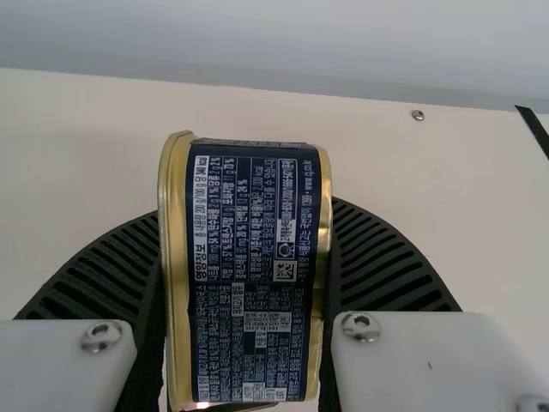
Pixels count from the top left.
camera-nearest of the spot at column 495, row 28 and the spot at column 14, row 101: The spot at column 14, row 101
distance camera to the spot at column 141, row 264: 9.5cm
camera depth of the spot at column 201, row 183: 9.3cm
greater camera distance (the spot at column 177, row 332, the spot at column 123, row 155): The spot at column 123, row 155
measured depth of the spot at column 244, row 226: 9.6cm
measured distance the spot at column 14, row 101 to the spot at column 141, row 264: 23.1cm
